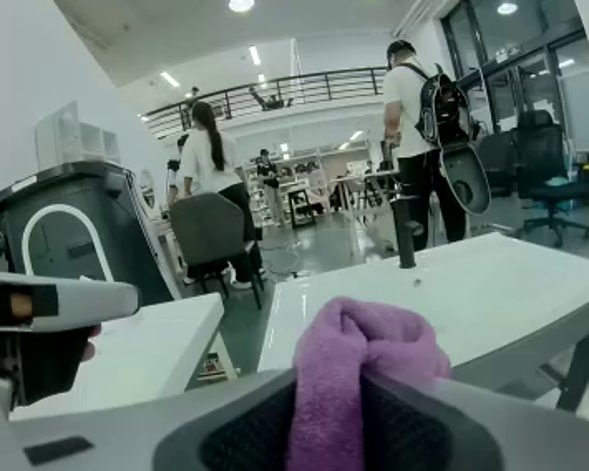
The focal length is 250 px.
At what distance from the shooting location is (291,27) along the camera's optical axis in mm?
4431

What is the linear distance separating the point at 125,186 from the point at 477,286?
133.1 centimetres

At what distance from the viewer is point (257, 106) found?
17.158 ft

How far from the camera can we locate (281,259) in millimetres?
2532

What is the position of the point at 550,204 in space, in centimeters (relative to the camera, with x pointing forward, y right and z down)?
(138.1, 201.4, -26.8)

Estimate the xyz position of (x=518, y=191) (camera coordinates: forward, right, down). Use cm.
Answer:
(157.1, 183.5, -38.7)

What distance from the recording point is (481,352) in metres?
0.252

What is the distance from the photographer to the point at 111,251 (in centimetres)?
84.7

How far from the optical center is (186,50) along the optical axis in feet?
14.613

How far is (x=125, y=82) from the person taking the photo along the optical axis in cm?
454.2

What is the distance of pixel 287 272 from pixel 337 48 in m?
5.379

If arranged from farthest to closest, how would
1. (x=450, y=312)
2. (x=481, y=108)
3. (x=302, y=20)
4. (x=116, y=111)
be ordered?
1. (x=302, y=20)
2. (x=481, y=108)
3. (x=116, y=111)
4. (x=450, y=312)

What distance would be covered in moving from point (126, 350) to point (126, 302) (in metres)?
0.372

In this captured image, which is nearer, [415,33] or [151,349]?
[151,349]

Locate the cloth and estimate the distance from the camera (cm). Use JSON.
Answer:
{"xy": [339, 420], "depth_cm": 8.2}

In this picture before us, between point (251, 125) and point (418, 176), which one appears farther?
point (251, 125)

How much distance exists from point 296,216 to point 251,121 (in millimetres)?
2299

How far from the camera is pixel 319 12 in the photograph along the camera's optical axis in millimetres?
4162
